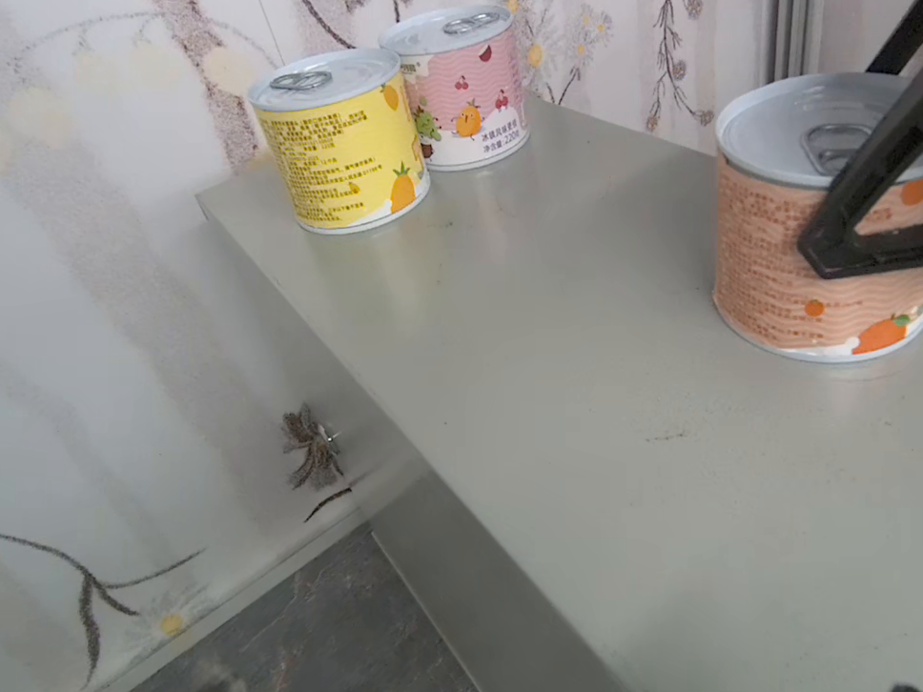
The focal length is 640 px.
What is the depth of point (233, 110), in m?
0.475
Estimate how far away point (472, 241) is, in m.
0.303
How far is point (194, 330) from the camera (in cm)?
51.6
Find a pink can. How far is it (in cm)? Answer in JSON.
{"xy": [455, 48], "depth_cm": 32.4}
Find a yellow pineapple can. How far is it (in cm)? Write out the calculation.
Position in the image: (328, 103)
Edge pixels: (275, 157), (413, 125)
Size in the image = sqrt((413 - 275)^2 + (157 - 125)^2) = 142 px
Real size ≈ 6.7 cm
Distance = focal length * real size / size in the image = 640 * 6.7 / 142 = 30.2 cm
